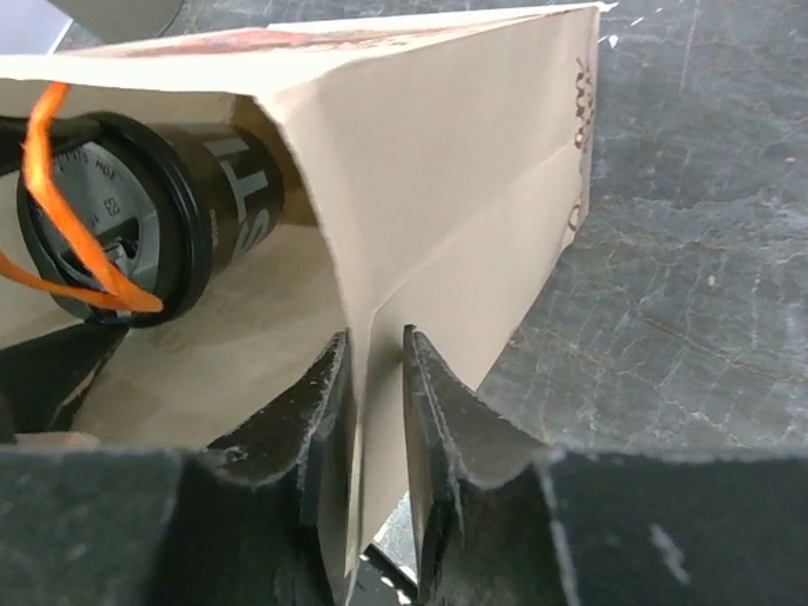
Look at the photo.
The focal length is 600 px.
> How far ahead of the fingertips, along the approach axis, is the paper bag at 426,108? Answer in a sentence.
The along-axis distance from the fingertips to the paper bag at 426,108 works out to 4.5 centimetres.
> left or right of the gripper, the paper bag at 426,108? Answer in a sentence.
Relative to the gripper, the paper bag at 426,108 is on the right.
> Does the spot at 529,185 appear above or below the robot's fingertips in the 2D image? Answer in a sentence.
In the 2D image, the spot at 529,185 is above the robot's fingertips.
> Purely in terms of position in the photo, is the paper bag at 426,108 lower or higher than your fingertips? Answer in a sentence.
In the photo, the paper bag at 426,108 appears higher than the fingertips.
